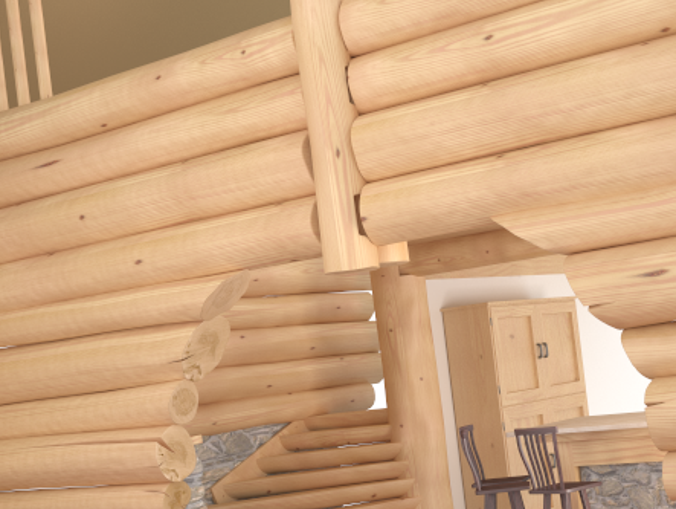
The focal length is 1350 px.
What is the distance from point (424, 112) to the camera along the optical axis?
30.0 feet

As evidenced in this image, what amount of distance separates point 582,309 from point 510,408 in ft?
10.0

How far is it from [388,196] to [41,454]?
4232mm

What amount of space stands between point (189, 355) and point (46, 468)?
5.99 feet

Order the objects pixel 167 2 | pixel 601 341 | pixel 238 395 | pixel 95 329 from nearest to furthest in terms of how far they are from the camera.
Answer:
pixel 95 329 → pixel 238 395 → pixel 167 2 → pixel 601 341

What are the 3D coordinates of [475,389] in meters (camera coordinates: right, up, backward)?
(1.42, -1.38, -13.88)

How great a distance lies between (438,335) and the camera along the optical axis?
14.0 metres

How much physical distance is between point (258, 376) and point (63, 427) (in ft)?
8.02

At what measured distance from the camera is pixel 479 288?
582 inches

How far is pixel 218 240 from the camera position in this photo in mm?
10359

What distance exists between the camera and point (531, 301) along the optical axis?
14.4 metres

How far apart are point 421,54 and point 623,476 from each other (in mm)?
3529

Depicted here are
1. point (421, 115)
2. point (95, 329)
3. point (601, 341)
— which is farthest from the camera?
point (601, 341)

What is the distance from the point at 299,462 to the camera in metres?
13.5

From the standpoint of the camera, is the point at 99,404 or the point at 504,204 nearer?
the point at 504,204

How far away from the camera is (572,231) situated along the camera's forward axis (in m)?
8.47

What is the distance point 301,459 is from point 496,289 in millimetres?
3113

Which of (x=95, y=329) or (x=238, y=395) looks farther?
(x=238, y=395)

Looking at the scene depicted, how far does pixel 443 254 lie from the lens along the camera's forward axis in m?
13.1

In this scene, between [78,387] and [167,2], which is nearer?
[78,387]

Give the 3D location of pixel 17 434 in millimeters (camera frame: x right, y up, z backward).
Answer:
(-2848, -1608, -12154)

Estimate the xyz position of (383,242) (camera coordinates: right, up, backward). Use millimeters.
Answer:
(323, 84, -9541)

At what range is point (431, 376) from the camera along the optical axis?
1349 centimetres
